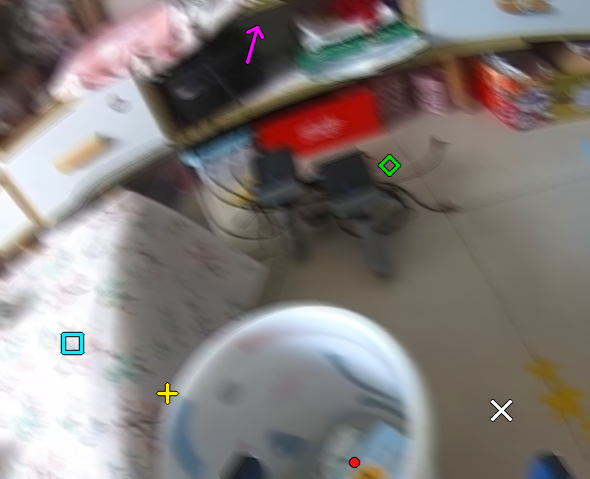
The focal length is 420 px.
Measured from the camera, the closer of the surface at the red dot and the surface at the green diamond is the surface at the red dot.
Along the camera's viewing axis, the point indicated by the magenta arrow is 909 millimetres out.
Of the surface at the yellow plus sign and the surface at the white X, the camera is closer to the surface at the yellow plus sign.
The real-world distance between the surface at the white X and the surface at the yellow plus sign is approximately 413 millimetres.
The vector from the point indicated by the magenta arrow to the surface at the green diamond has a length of 456 millimetres.
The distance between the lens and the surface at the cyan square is 355 millimetres.
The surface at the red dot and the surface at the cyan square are 280 millimetres apart.
